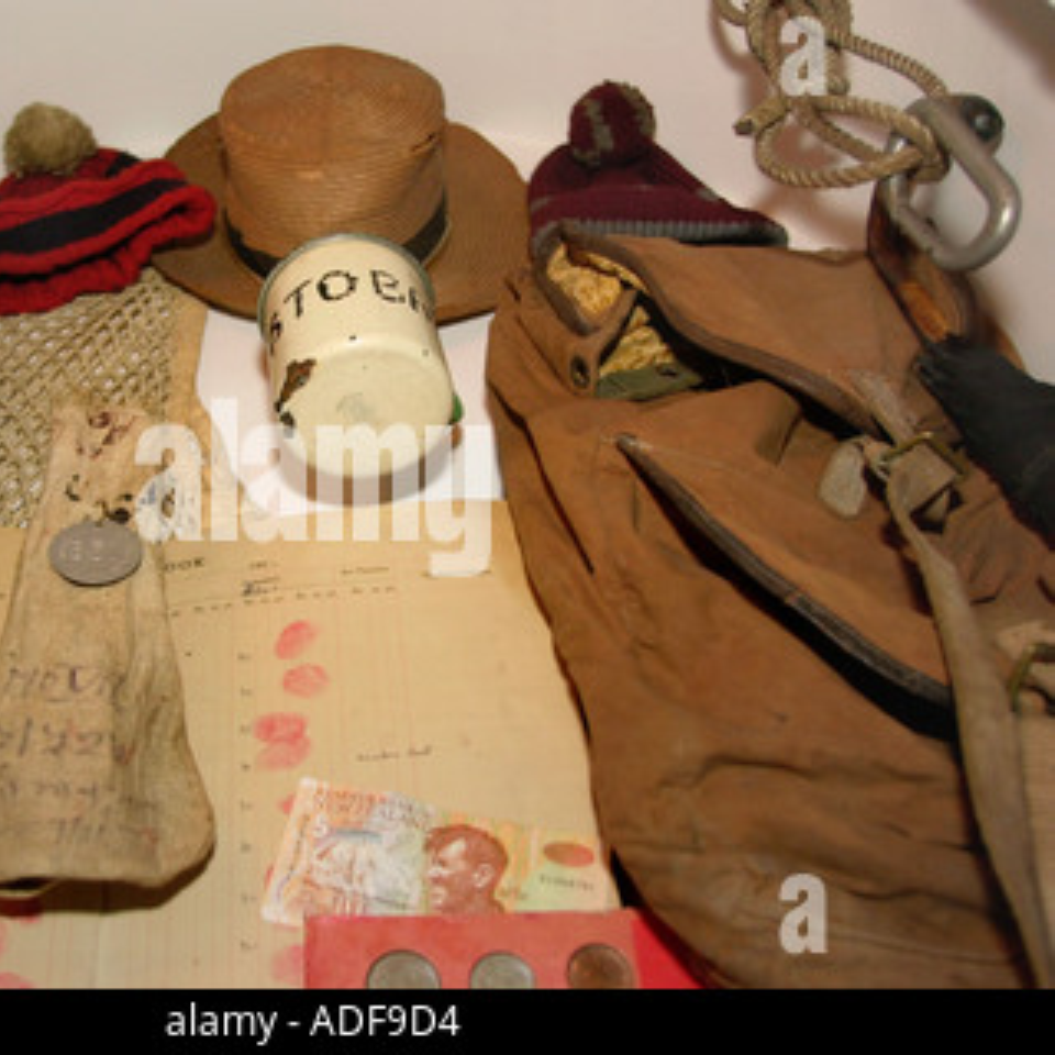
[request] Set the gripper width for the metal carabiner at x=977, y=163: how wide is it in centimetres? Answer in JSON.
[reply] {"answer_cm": 6.8}
